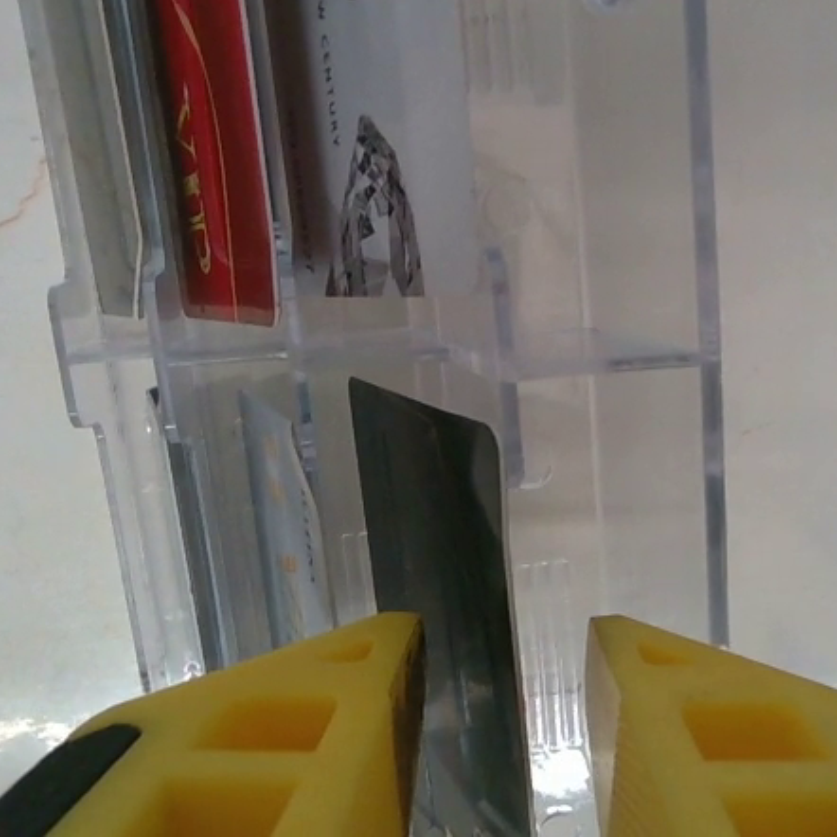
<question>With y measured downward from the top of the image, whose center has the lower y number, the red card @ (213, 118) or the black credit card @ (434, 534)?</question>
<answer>The red card.</answer>
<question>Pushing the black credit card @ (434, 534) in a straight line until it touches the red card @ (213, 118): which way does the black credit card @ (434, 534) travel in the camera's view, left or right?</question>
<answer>Left.</answer>
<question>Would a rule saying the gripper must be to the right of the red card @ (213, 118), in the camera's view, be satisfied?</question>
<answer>Yes.</answer>
